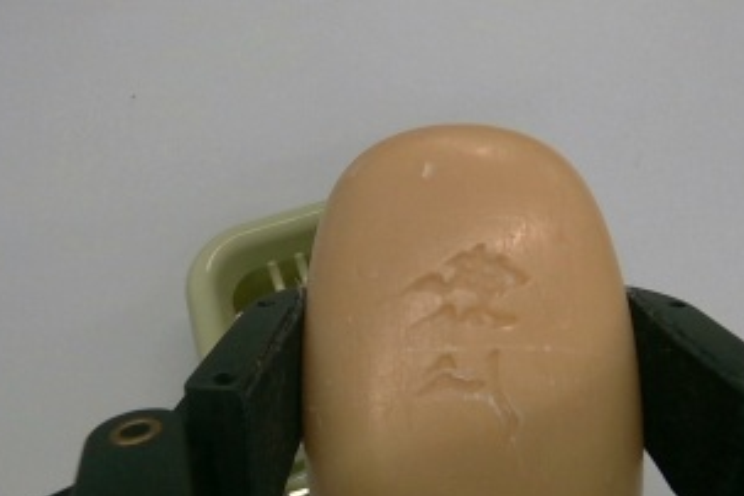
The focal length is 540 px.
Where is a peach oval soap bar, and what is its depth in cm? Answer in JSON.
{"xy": [475, 421], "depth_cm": 7.3}
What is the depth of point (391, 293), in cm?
8.0
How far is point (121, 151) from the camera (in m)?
0.211
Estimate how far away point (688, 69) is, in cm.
24.1
